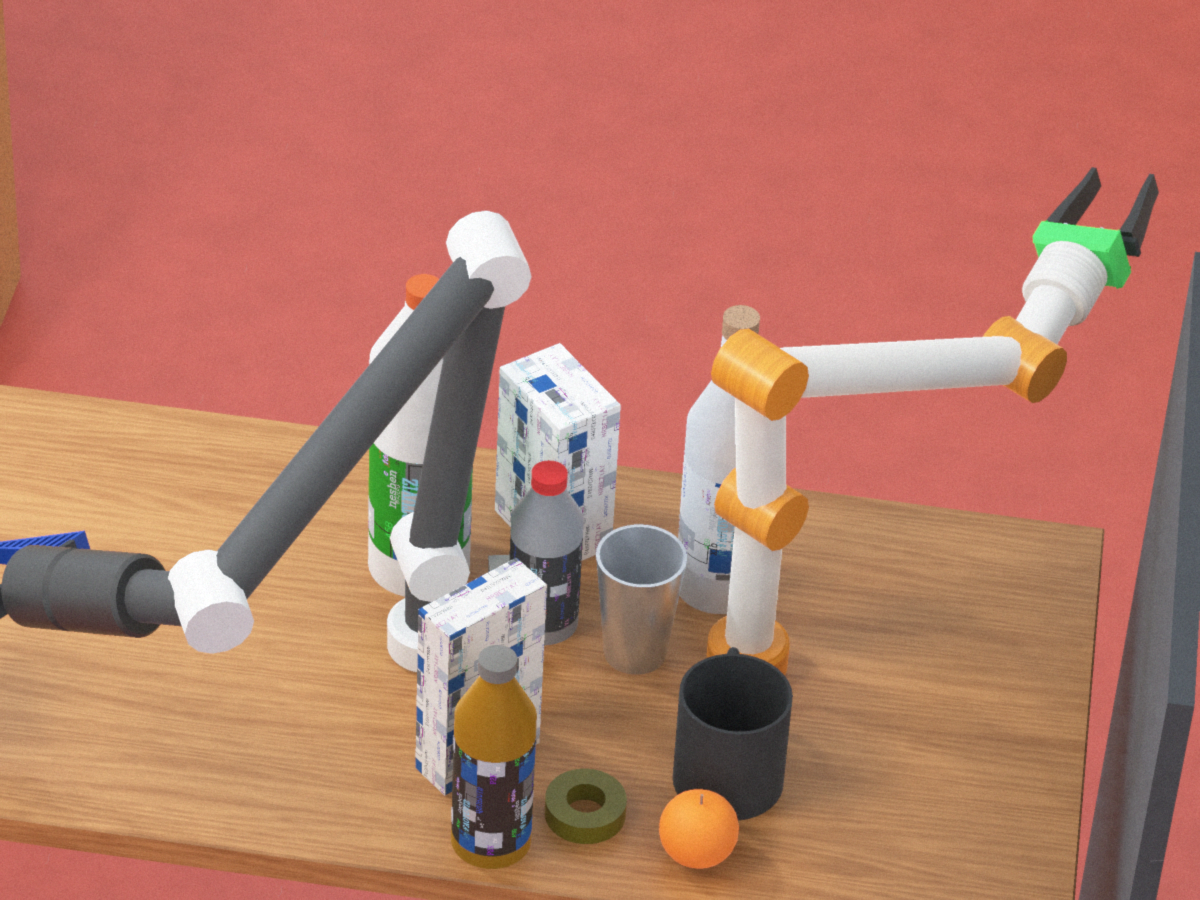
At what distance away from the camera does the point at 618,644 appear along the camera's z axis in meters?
3.446

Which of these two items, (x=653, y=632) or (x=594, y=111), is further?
(x=594, y=111)

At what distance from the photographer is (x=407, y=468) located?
342.8 centimetres

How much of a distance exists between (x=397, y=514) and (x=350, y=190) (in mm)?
1828

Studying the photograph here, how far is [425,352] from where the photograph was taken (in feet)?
10.351

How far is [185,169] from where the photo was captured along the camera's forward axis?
5.265 metres

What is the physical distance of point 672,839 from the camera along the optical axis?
129.02 inches

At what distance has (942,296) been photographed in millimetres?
5140

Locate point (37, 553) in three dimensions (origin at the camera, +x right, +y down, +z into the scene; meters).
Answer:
(-0.431, 0.079, 3.152)

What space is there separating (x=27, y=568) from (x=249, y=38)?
7.947ft

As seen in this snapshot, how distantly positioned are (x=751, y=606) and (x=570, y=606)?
165 mm

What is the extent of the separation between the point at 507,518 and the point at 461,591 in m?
0.330

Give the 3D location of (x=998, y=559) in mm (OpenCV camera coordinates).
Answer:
(348, 96, 3594)

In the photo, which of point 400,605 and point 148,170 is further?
point 148,170

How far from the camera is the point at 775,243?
5.204 m

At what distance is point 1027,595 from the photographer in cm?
356.1

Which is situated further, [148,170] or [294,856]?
[148,170]
